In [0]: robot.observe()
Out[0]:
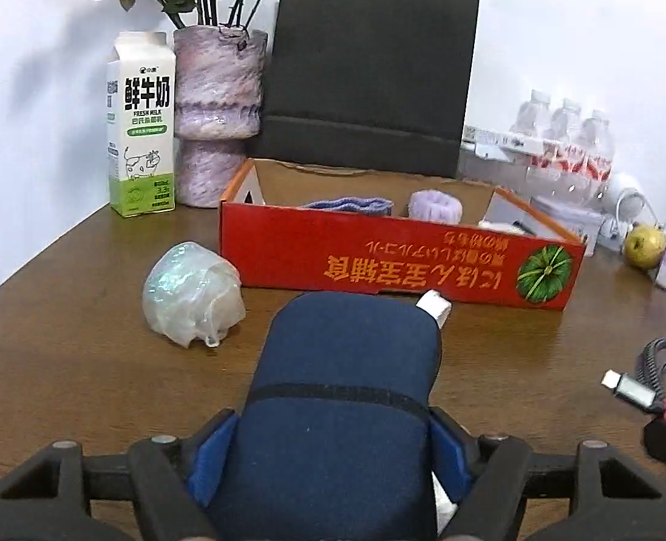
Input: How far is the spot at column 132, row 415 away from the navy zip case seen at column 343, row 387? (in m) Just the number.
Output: 0.14
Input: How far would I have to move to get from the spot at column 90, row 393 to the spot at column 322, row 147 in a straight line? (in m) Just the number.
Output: 0.42
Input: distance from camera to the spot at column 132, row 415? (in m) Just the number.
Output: 0.22
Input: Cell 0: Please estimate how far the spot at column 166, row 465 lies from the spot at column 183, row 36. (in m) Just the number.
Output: 0.55
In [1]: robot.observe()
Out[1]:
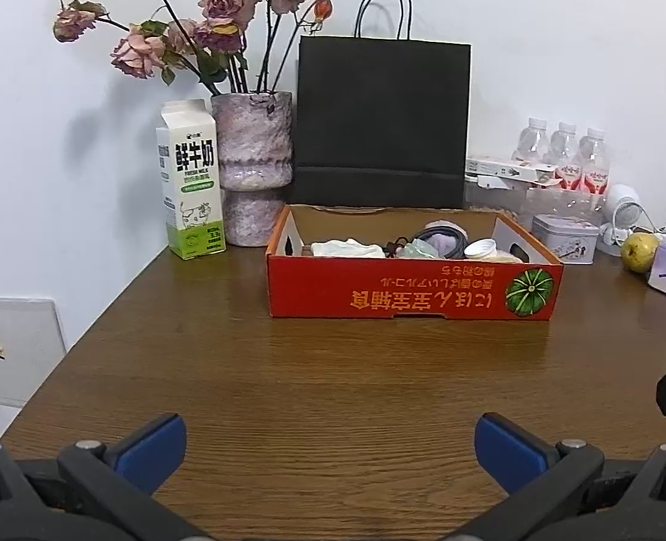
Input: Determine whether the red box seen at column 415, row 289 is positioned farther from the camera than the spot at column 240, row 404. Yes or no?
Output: yes
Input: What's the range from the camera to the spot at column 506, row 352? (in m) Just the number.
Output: 0.42
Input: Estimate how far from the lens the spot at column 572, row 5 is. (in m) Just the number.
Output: 0.64
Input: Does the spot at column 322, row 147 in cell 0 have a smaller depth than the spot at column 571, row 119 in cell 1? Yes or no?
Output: yes
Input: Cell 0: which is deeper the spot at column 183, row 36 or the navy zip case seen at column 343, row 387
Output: spot at column 183, row 36
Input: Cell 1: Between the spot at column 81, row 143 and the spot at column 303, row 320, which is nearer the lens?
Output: spot at column 303, row 320
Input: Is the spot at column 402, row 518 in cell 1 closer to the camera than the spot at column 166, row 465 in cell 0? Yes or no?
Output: no
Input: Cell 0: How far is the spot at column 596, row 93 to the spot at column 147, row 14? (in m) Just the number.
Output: 0.74
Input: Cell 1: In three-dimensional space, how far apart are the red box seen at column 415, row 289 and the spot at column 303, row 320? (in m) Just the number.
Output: 0.12
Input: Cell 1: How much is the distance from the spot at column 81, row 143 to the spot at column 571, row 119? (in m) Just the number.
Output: 0.92
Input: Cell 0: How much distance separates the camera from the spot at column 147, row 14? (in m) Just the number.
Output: 0.57
